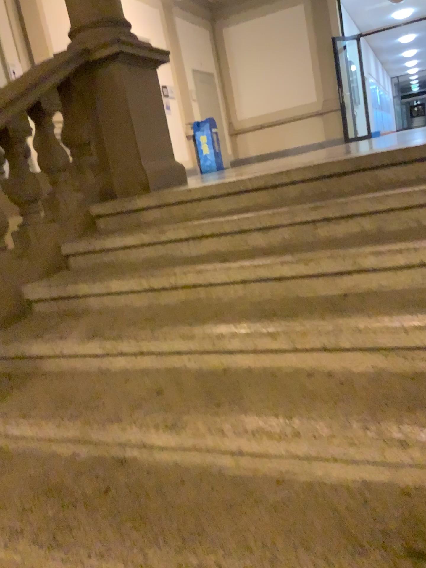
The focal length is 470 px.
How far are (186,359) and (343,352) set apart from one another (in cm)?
57

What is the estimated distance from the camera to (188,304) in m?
1.91

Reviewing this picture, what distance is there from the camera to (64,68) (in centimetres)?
277

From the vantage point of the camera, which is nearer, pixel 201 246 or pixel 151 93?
pixel 201 246

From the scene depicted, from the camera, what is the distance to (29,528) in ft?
4.30

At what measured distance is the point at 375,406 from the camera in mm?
1290

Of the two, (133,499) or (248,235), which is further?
(248,235)

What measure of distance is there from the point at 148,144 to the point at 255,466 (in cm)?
244

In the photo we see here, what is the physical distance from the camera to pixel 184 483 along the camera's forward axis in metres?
1.35

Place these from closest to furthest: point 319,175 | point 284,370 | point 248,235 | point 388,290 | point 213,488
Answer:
point 213,488 < point 284,370 < point 388,290 < point 248,235 < point 319,175

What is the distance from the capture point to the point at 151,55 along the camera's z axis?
126 inches

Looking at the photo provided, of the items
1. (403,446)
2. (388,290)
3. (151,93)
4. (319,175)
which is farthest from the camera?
(151,93)

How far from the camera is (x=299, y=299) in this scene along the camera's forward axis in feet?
5.84

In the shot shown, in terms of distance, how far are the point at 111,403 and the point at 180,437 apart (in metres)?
0.30

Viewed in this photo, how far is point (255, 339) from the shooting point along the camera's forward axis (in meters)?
1.60

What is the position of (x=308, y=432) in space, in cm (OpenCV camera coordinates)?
(26, 42, 127)

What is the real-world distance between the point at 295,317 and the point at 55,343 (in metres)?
1.04

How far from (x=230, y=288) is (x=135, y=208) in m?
1.09

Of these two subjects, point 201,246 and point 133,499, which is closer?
point 133,499

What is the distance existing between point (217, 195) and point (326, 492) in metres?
1.71

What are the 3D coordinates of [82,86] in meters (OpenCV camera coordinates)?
(-0.81, -1.19, 2.96)

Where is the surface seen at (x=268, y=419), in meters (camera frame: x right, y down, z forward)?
(0.16, 0.40, 1.33)

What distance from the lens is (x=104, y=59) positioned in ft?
9.64
